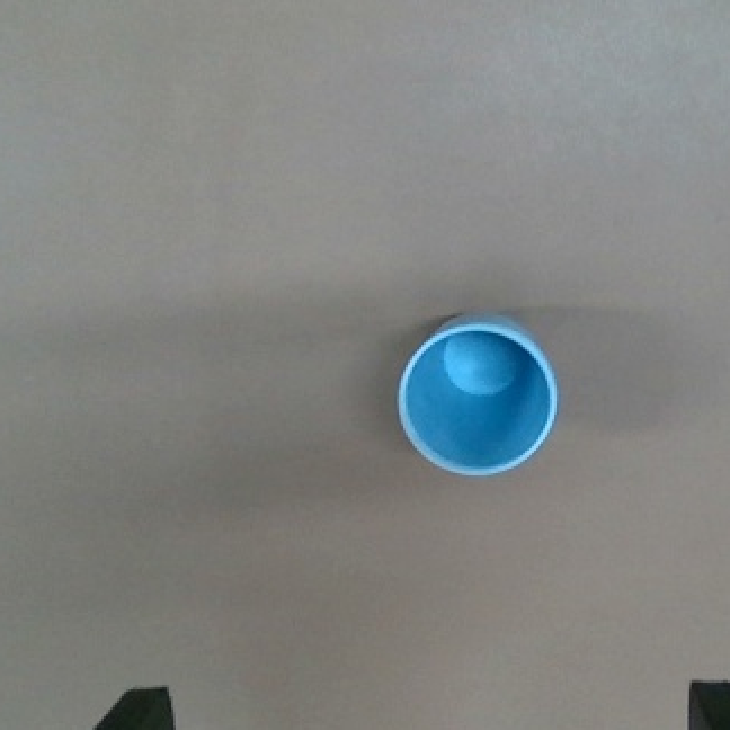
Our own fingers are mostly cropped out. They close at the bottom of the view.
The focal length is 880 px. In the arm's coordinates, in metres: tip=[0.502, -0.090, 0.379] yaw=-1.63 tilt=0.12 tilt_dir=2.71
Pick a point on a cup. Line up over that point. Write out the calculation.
Cup: at (476, 388)
Where the gripper would land: (493, 338)
Error right in the picture ≈ -0.011 m
Error up in the picture ≈ -0.033 m
Picture right, in the arm's axes = (cos(yaw), sin(yaw)) = (cos(-1.63), sin(-1.63)) = (-0.059, -0.998)
Picture up, in the arm's axes = (-sin(yaw), cos(yaw)) = (0.998, -0.059)
Move = error right × picture right + error up × picture up = -0.011 × (-0.059, -0.998) + (-0.033) × (0.998, -0.059) = (-0.032, 0.013) m
Goal = tip + move = (0.502, -0.090) + (-0.032, 0.013) = (0.470, -0.077) m
Distance to move = √((-0.032)² + 0.013²) = 0.035 m
Already lined up (within 0.02 m)? 0.035 ≥ 0.02, so no
